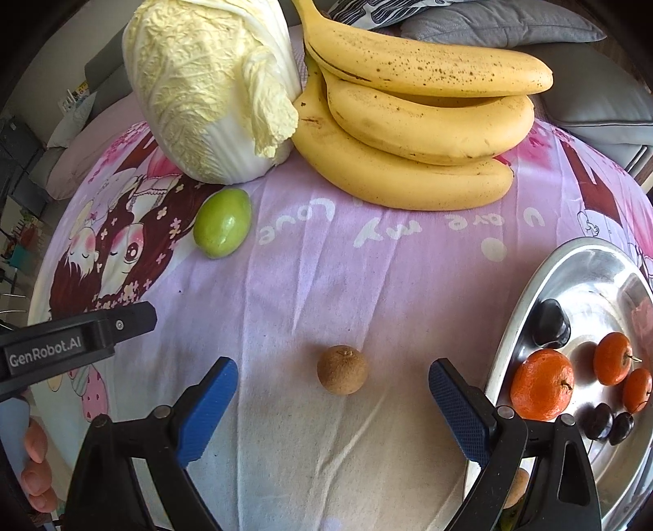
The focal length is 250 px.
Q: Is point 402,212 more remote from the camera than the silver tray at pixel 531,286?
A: yep
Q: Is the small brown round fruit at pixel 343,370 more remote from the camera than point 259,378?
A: nope
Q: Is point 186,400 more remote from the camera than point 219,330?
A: nope
